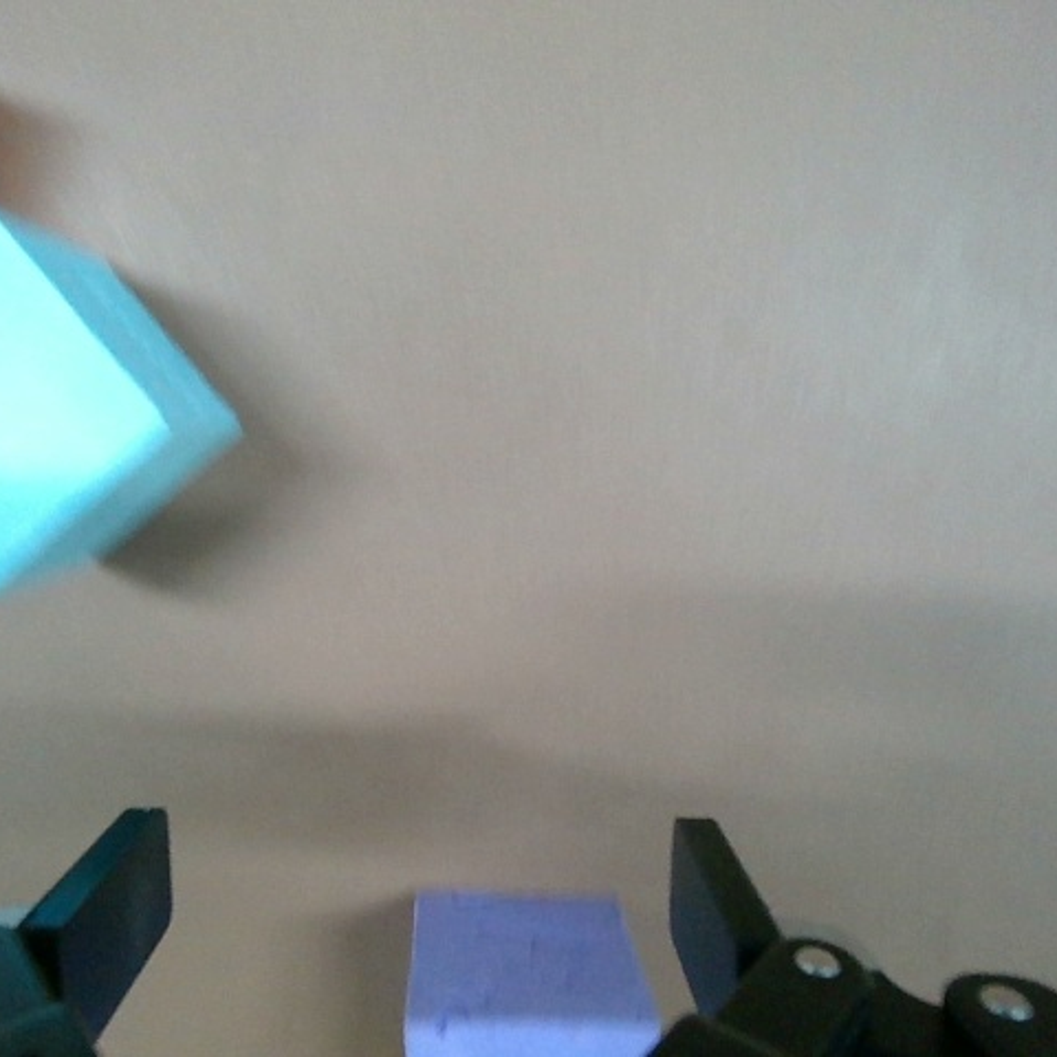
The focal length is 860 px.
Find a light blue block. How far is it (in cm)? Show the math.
Pixel: (516, 974)
Edges: (410, 974), (641, 974)
Size in the image = 641 - 410 = 231 px
Actual size ≈ 6.1 cm
Distance = focal length × actual size / size in the image = 860 × 6.1 / 231 = 22.7 cm
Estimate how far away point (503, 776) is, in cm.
25.4
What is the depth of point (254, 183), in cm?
23.3
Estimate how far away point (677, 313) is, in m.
0.237
